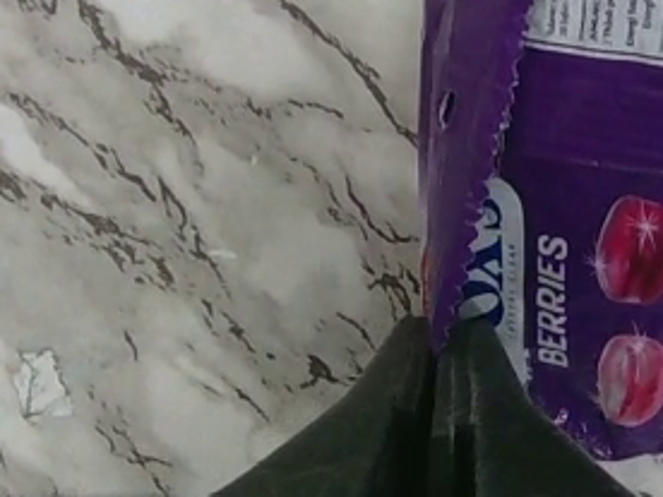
Would the tabletop at pixel x=25, y=118 be more than 300mm from the camera in this shot? Yes or no?
=> No.
What's the length of the vector from pixel x=486, y=49 to the tabletop at pixel x=25, y=118 in millimeters? Tell me briefly.
=> They're about 72mm apart.
Camera distance of pixel x=15, y=392 in millimeters? Tell me briefly.
=> I'd say 158mm.
What's the distance to pixel x=255, y=42 from the camera position in millimeters? Tell me briefly.
=> That's 144mm.
Guess how far pixel x=486, y=49 is from the lens. Answer in millimeters. Tell me briefly.
=> 114mm or so.
Pixel x=349, y=226 vs pixel x=457, y=390: is the first one farther from the camera? Yes or no?
=> Yes.
Between pixel x=616, y=243 and pixel x=270, y=303, which is further from where the shot was taken? Tell me briefly.
=> The farther one is pixel x=270, y=303.
